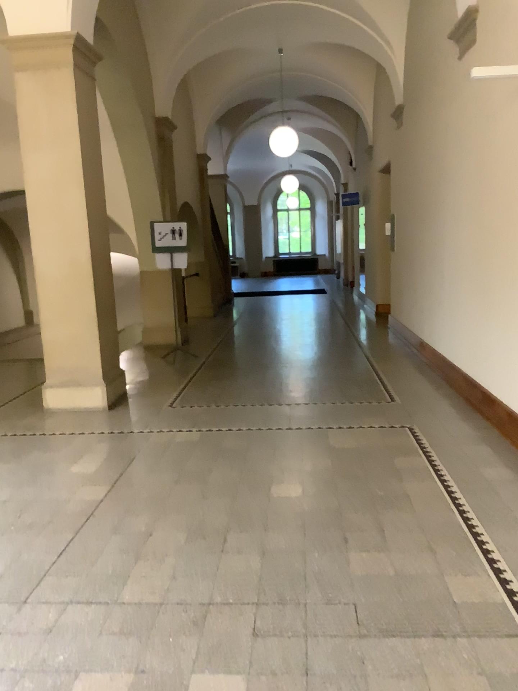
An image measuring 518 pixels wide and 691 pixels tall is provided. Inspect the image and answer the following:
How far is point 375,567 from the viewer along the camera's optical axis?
8.57ft

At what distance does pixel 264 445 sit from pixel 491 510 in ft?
5.52

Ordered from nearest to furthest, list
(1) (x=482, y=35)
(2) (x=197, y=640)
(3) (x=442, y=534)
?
(2) (x=197, y=640) → (3) (x=442, y=534) → (1) (x=482, y=35)

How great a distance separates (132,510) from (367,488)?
1367 mm

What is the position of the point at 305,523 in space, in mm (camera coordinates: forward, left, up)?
(3027, -246, -973)

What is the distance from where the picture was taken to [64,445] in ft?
14.4

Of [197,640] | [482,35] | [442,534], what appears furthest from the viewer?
[482,35]

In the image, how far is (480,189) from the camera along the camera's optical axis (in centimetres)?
466

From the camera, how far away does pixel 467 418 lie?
4535 millimetres

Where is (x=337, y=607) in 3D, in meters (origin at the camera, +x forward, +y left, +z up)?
(2.33, -0.32, -1.09)

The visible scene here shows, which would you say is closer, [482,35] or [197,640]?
[197,640]

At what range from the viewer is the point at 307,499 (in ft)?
10.9

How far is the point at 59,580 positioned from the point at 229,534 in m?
0.83

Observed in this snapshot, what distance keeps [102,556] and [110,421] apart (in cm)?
230

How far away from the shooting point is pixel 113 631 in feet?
7.34

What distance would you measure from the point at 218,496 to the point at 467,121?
3740mm

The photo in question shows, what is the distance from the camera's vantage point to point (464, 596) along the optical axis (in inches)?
93.4

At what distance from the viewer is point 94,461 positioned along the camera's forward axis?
4035mm

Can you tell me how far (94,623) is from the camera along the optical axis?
2289 millimetres

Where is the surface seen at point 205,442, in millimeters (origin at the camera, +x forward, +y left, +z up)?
(4363, 399, -791)

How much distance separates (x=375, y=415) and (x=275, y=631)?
8.92 ft
